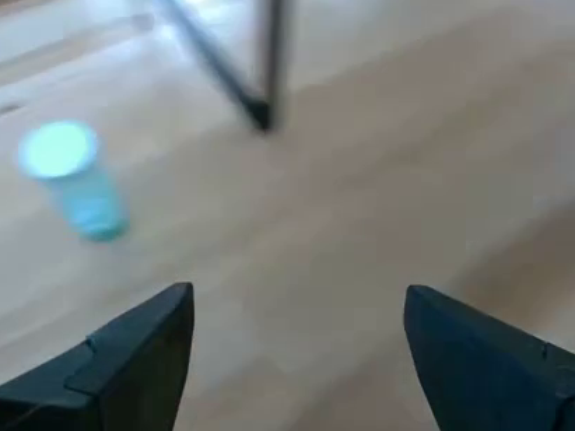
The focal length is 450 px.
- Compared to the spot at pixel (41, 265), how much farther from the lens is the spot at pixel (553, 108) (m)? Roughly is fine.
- My estimate is 0.07m.
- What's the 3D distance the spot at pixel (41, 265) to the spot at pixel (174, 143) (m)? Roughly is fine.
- The distance is about 0.10m.
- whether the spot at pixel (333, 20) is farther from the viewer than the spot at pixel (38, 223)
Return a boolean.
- true
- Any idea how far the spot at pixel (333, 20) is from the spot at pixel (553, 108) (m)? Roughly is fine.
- approx 0.15m
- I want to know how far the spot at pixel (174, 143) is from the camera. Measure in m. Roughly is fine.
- It's about 0.26m away.
